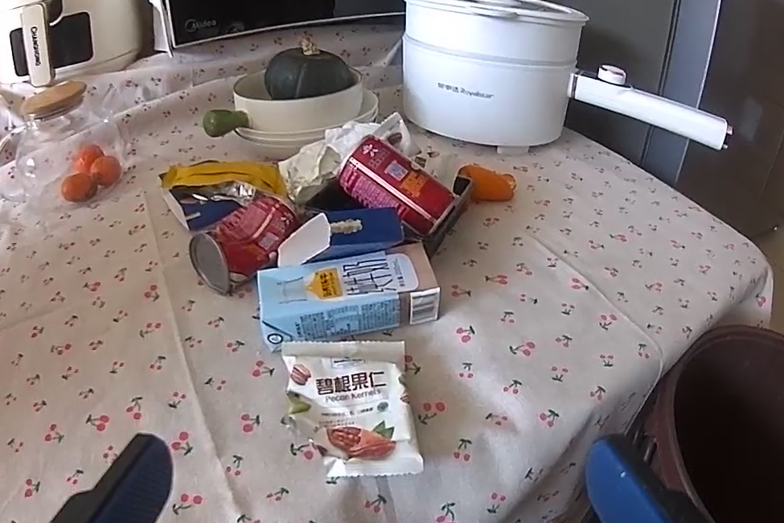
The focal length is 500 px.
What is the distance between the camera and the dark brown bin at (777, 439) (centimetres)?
roughly 38.4 cm
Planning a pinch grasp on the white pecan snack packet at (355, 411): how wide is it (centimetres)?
roughly 7.2 cm
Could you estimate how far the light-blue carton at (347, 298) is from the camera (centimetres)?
roughly 31.7 cm
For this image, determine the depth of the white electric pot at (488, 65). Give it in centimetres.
roughly 48.8 cm
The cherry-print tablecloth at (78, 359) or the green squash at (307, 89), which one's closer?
the cherry-print tablecloth
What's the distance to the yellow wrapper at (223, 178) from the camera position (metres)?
roughly 0.437 m
